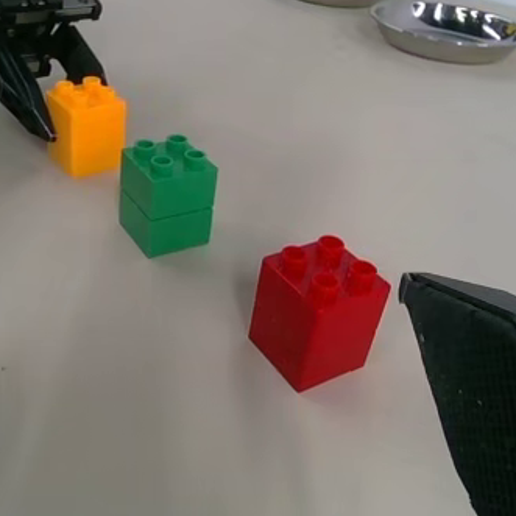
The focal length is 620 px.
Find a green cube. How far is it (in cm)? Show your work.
Pixel: (167, 176)
Edges: (122, 184), (216, 167)
Apparent span = sqrt((216 - 122)^2 + (184 - 167)^2) = 96 px
True span ≈ 4.2 cm
Depth = focal length * true span / apparent span = 620 * 4.2 / 96 = 27.1 cm
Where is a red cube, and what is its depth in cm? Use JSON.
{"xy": [320, 295], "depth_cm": 19.3}
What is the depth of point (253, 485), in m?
0.187
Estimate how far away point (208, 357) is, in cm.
23.1
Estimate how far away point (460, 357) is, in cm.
8.5
